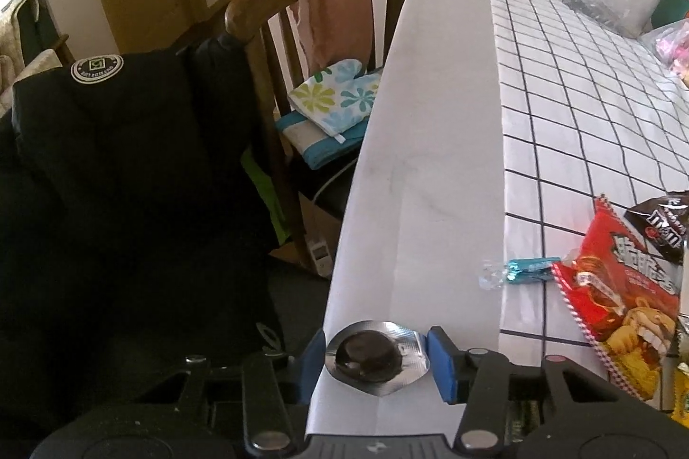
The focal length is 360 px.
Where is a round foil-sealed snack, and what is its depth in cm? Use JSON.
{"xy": [378, 357], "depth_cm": 14.6}
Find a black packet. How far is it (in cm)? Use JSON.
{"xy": [660, 218], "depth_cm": 19.6}
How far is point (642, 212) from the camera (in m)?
0.210
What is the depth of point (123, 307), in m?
0.328
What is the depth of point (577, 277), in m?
0.155
